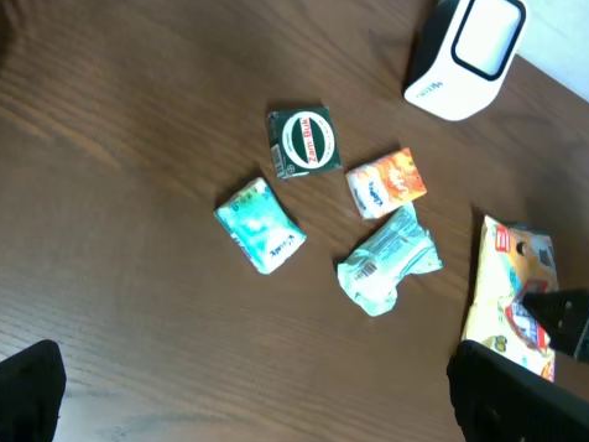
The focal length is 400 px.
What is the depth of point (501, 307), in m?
0.453
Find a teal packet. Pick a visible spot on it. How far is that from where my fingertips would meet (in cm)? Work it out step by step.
Where the fingertips would meet: pixel (248, 365), depth ≈ 9.5 cm
Teal packet: pixel (267, 235), depth ≈ 36.0 cm
Ahead = object depth − fingertip depth = 36.0 − 9.5 = 26.5 cm
Right of the fingertips ≈ 1.5 cm
Down from the fingertips ≈ -2.2 cm
Total distance = √(ahead² + right² + down²) = √(26.5² + 1.5² + (-2.2)²) = 26.6 cm
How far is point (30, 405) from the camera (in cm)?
8.2
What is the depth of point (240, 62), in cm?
39.9
